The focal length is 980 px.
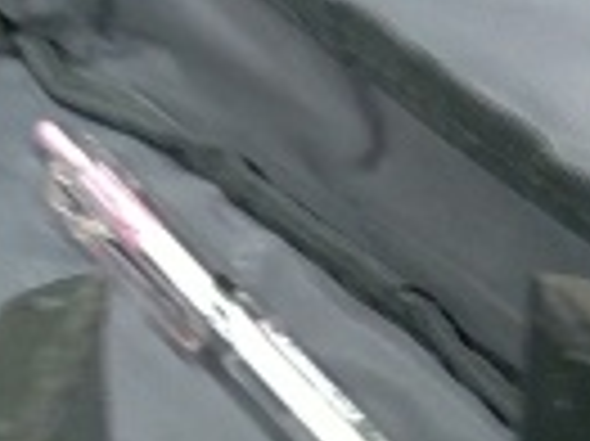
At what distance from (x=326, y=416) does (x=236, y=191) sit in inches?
2.08

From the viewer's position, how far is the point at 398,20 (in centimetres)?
17.1

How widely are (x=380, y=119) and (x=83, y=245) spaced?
0.204 ft

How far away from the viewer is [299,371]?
170mm

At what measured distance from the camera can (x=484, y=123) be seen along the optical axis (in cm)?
16.1

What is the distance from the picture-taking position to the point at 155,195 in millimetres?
194

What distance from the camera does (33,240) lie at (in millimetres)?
190

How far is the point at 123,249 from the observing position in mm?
186

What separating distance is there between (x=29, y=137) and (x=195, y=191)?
1.49 inches

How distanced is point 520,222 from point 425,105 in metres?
0.025

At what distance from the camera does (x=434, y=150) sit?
171mm

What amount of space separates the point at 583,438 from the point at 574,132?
3.24 inches

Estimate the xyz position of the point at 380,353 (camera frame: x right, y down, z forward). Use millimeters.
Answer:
(16, 25, 181)

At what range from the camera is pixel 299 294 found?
0.186 m

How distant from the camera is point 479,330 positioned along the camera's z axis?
0.179m

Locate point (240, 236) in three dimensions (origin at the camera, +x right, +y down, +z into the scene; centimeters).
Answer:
(-1.1, 0.3, 19.3)

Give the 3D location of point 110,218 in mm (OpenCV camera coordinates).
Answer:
(-36, 0, 187)
